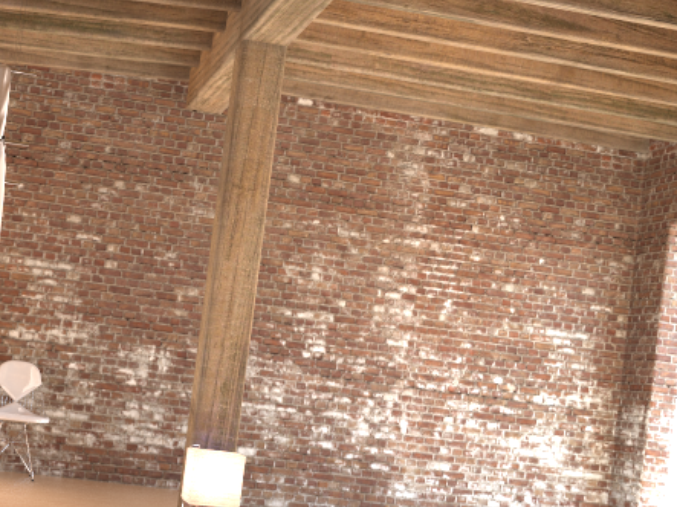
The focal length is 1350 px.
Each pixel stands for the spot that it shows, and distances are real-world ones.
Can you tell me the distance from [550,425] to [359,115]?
10.4 ft

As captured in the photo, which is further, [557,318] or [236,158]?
[557,318]

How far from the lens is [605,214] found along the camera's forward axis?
39.8 feet

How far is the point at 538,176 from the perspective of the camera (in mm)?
11973

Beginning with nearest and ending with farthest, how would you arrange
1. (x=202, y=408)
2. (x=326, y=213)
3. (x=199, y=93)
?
(x=202, y=408) < (x=199, y=93) < (x=326, y=213)

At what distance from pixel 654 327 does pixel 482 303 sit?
145cm

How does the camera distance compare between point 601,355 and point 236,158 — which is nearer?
point 236,158

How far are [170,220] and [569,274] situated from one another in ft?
11.6

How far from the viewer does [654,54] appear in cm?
906

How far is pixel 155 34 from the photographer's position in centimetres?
994

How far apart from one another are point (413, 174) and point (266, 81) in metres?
3.22

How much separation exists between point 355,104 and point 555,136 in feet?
5.97

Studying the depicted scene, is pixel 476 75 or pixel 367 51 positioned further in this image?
pixel 476 75

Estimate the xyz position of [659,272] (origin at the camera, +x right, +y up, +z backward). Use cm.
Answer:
(271, -17, -1166)

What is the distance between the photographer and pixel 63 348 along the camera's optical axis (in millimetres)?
10807

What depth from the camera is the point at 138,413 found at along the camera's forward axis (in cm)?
1093

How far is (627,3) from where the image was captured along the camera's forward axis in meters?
8.33

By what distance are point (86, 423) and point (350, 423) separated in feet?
7.31

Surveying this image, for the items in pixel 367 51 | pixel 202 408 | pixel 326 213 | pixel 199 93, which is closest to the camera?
pixel 202 408

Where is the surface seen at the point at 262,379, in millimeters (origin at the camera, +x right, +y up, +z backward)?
(-632, -1054, -11214)

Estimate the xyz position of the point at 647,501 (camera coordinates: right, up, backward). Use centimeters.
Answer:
(258, -207, -1139)

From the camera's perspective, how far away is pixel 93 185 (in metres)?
11.0

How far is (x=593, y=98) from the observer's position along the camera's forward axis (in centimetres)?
1081
